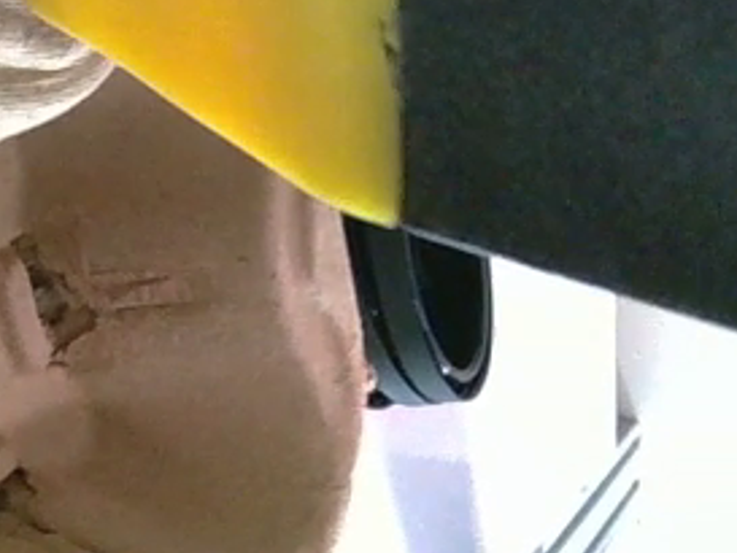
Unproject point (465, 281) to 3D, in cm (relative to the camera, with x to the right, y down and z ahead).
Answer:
(2.9, 0.2, 33.5)

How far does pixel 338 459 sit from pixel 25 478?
0.049 meters

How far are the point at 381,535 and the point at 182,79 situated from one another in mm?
335

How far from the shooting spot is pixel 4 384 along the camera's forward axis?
6.14 inches

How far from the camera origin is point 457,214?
0.062m

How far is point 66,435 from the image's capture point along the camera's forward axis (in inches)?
6.47

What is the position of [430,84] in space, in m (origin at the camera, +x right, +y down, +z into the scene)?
(0.003, -0.010, 0.059)

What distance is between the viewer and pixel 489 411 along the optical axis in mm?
486

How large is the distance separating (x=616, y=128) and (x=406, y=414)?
349 mm

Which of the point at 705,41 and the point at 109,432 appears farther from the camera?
the point at 109,432

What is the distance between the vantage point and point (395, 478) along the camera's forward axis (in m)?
0.397

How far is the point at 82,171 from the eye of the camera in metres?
0.156

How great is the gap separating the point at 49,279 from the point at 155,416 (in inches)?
1.08

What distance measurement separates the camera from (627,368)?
0.757m

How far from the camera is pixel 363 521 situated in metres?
0.372

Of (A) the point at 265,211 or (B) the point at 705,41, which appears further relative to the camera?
(A) the point at 265,211

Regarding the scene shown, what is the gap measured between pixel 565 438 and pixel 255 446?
1.494 feet

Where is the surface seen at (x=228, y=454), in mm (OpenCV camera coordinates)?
(-22, 27, 160)

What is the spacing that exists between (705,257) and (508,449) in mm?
460

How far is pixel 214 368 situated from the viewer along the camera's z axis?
0.162m
